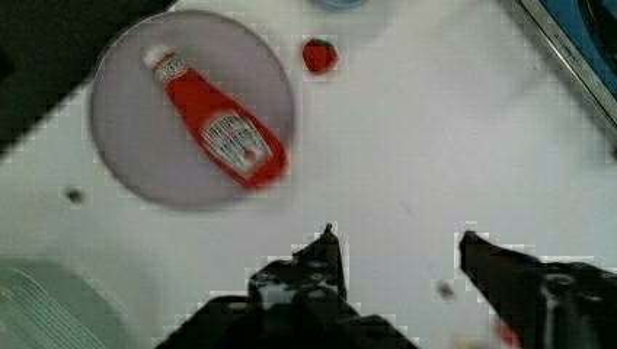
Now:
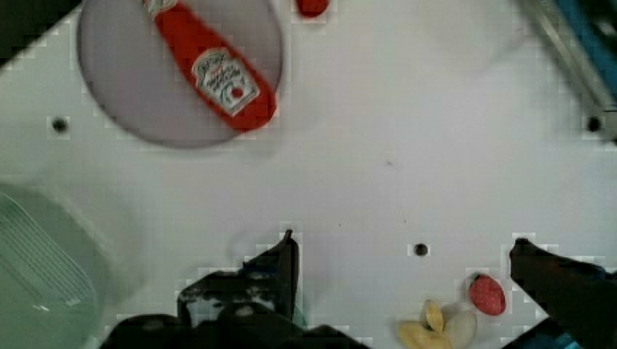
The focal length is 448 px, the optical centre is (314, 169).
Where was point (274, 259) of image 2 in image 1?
on the gripper
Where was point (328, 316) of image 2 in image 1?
hidden
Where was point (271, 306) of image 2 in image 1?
on the gripper
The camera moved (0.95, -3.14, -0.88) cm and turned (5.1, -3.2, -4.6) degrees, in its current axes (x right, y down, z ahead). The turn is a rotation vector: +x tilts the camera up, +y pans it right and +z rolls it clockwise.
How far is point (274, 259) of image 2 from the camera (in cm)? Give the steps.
In image 1: it moves with the camera, so can't triangulate
Estimated depth ≈ 13.6 cm
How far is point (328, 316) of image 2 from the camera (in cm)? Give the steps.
In image 1: hidden, so can't triangulate
Estimated depth ≈ 53.6 cm
